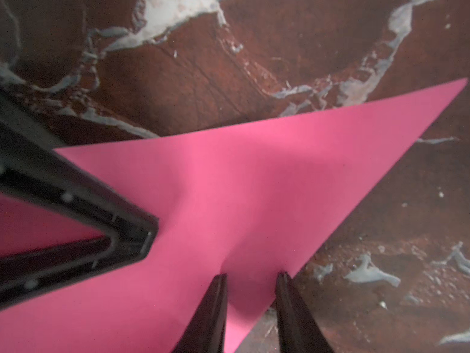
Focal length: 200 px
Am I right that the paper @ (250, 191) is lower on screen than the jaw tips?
No
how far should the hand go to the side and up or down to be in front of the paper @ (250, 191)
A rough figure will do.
Left 1 millimetre; up 38 millimetres
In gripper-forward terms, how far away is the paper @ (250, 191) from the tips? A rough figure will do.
15 millimetres
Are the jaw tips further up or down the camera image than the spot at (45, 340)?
Up
